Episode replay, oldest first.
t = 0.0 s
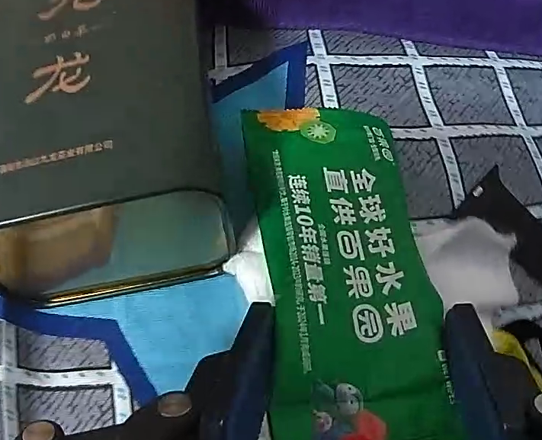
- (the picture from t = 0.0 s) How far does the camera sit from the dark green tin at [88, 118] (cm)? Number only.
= 10.7
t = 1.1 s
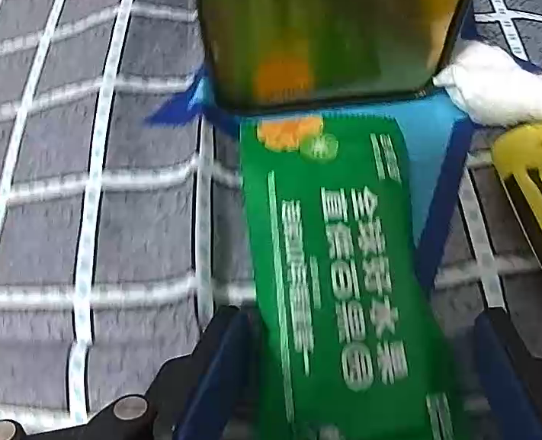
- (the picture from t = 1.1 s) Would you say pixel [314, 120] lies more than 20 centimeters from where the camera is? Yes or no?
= No.
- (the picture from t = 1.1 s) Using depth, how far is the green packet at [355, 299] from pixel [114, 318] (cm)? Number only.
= 6.8
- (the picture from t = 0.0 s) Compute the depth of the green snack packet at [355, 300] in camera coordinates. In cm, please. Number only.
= 12.0
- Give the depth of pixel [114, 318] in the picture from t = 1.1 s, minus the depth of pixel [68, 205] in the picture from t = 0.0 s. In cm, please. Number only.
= 3.1
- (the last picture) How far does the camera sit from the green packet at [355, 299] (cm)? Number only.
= 11.9
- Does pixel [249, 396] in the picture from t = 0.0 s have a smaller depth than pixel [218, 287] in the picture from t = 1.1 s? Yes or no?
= Yes.
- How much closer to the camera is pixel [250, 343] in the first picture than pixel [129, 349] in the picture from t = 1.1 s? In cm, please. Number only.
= 2.0
